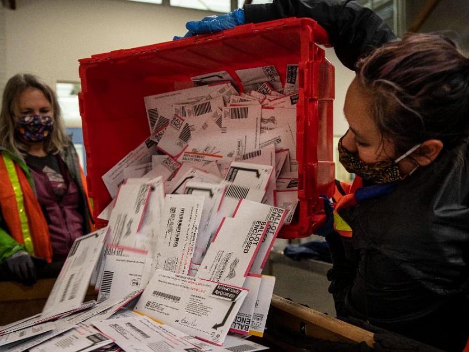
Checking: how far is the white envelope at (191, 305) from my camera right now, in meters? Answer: 0.951 m
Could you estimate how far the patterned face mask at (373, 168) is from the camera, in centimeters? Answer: 88.4 cm
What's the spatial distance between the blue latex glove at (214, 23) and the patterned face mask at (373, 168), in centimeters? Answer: 45.9 cm
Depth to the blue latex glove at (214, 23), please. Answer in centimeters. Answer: 107.0 cm
